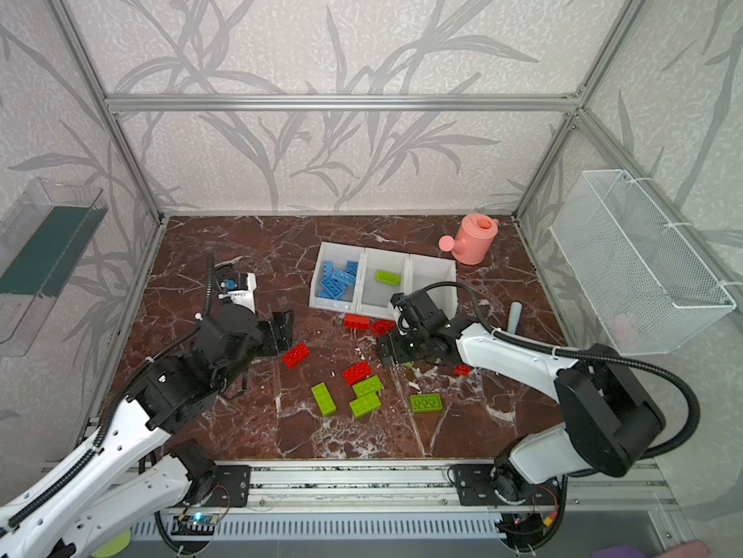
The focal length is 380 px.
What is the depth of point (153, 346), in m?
0.944
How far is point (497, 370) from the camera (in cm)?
58.0
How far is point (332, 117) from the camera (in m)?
1.020
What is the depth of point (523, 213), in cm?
124.1
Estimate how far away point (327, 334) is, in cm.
96.5
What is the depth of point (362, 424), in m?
0.826
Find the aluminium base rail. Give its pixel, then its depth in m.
(277, 489), 0.762 m
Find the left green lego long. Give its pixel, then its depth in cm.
(321, 393), 85.7 cm
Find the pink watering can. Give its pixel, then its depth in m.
(472, 245), 1.046 m
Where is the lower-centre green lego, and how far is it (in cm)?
(367, 403), 83.9 cm
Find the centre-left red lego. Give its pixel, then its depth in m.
(294, 358), 0.905 m
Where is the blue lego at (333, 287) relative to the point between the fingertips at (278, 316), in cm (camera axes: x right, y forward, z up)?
11.2, 27.8, 2.6
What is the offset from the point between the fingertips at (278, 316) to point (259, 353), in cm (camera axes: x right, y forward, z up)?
-1.7, -10.7, -4.0
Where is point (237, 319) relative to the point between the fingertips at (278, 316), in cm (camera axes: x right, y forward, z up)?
-3.3, -20.1, 3.3
